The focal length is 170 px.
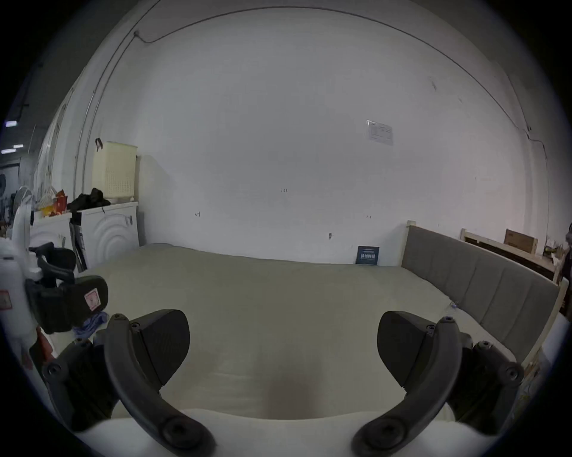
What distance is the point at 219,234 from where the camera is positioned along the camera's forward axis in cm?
118.3

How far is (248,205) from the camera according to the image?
3.731 ft

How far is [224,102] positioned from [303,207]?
3.357ft

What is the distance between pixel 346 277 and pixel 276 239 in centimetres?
53.6

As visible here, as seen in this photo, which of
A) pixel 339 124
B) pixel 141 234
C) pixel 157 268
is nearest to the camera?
pixel 157 268

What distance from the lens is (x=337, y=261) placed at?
117.8 cm

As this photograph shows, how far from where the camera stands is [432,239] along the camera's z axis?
763mm

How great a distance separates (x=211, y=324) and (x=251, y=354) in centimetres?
17.9

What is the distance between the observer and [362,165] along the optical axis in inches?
41.40

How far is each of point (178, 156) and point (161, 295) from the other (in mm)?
1068

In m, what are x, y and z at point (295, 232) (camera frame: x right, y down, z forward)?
(0.066, 0.022, 1.154)

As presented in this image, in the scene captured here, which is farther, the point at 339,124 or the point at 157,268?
the point at 339,124

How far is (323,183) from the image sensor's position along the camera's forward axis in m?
1.089

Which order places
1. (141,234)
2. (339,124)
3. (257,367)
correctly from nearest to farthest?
(257,367), (339,124), (141,234)

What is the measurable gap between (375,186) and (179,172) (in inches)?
58.31

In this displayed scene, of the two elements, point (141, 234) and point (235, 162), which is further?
point (141, 234)

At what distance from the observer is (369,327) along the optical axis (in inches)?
19.24

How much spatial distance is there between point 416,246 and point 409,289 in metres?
0.372

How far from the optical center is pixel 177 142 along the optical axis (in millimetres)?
1074

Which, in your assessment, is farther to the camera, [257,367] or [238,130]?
[238,130]

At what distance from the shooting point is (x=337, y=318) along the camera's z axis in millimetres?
547

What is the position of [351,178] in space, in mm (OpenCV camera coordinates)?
(447, -345, 1073)

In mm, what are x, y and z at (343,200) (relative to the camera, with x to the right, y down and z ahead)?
(395, -197, 1101)
